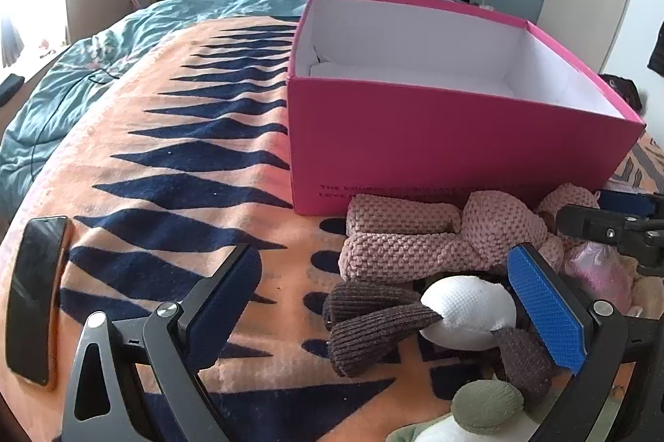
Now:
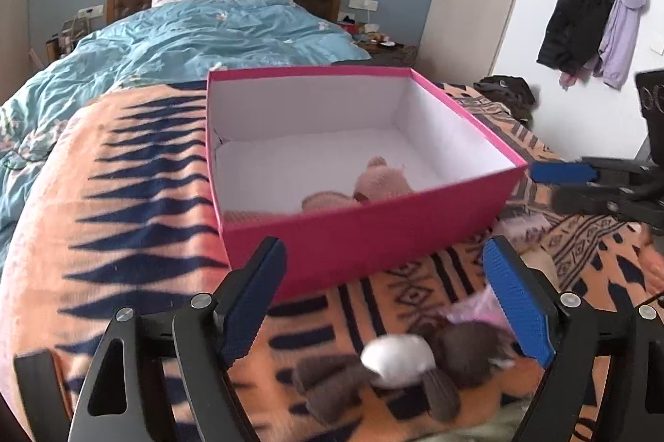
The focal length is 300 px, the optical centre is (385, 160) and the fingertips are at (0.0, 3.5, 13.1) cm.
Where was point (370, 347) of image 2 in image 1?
[439, 283]
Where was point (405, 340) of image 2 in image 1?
[485, 284]
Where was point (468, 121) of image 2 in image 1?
[583, 74]
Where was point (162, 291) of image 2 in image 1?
[211, 179]
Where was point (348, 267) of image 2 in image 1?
[435, 186]
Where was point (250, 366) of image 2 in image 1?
[279, 280]
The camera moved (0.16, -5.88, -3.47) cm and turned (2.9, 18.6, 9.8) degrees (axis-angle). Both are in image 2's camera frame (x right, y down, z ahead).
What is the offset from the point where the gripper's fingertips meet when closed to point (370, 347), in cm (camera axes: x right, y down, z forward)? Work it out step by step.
Same point in image 1: (439, 283)
Lens distortion: too large to triangulate
Estimated depth ≈ 17.3 cm
Right of the camera ≈ -1.0 cm
Down from the camera ≈ 12.6 cm
From the fingertips = (right, down, depth) - fingertips = (-1.0, 12.6, 17.3) - (0.0, 3.5, 13.1) = (-1.0, 9.1, 4.2) cm
If I closed now, would that point be between the fingertips? no
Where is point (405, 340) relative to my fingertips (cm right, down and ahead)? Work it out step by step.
Same point in image 1: (485, 284)
Lens distortion: too large to triangulate
Estimated depth ≈ 17.3 cm
Right of the camera ≈ 1.3 cm
Down from the camera ≈ 12.0 cm
From the fingertips = (right, down, depth) - fingertips = (1.3, 12.0, 17.3) - (0.0, 3.5, 13.1) = (1.3, 8.5, 4.2) cm
If I closed now, would that point be between the fingertips? no
